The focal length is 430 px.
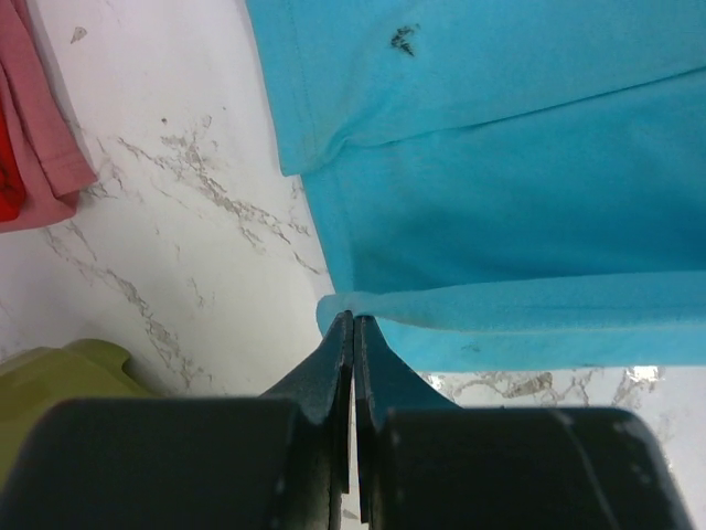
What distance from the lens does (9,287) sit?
29.4 cm

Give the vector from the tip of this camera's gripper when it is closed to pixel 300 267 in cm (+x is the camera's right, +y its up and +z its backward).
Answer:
(-3.0, 1.8, -8.2)

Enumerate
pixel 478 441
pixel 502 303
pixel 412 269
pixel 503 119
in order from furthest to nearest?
1. pixel 412 269
2. pixel 503 119
3. pixel 502 303
4. pixel 478 441

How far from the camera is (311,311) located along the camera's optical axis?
238mm

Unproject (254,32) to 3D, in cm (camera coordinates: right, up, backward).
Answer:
(-4.7, 10.5, -19.2)

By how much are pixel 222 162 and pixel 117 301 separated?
0.123 meters

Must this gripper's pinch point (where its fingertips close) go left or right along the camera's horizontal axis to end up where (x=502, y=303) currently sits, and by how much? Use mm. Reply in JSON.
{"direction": "right", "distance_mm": 51}

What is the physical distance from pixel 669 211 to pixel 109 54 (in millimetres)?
274

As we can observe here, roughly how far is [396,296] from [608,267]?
0.099 m

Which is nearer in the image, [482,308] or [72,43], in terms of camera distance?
[482,308]

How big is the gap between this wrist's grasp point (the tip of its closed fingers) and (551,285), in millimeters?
69

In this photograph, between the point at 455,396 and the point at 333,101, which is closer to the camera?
the point at 333,101

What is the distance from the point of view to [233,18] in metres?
0.199

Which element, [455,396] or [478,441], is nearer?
[478,441]

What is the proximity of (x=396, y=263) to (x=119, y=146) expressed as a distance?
0.166 meters

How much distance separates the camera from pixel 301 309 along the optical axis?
0.784 ft

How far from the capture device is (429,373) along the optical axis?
231mm

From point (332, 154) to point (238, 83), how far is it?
0.058 meters

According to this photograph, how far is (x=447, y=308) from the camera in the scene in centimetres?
15.2

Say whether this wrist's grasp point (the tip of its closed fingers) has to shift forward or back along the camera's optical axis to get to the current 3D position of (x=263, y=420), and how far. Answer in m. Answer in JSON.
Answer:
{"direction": "back", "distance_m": 0.116}

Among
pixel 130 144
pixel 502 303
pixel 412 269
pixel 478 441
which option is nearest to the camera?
pixel 478 441

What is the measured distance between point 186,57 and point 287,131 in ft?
0.214

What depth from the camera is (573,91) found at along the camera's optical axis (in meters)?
0.172

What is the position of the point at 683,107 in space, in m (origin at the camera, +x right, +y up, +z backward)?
(0.125, 0.061, -0.165)

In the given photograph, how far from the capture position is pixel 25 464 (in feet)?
0.102

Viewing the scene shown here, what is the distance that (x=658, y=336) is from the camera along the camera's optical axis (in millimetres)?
180

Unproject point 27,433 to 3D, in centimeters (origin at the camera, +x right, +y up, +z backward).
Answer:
(-16.1, -8.0, -20.7)
